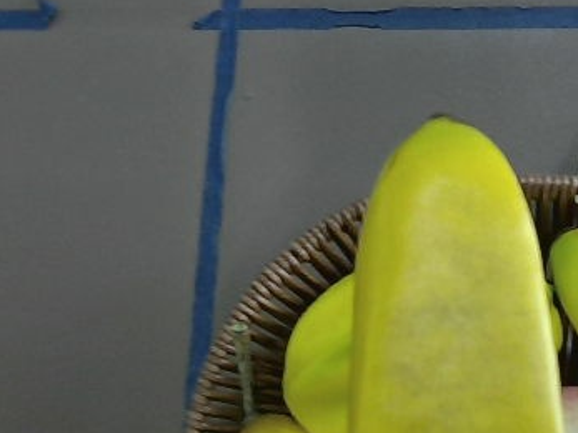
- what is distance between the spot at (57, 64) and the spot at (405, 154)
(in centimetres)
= 29.5
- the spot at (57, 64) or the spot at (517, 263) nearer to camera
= spot at (517, 263)
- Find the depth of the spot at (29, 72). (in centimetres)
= 39.4
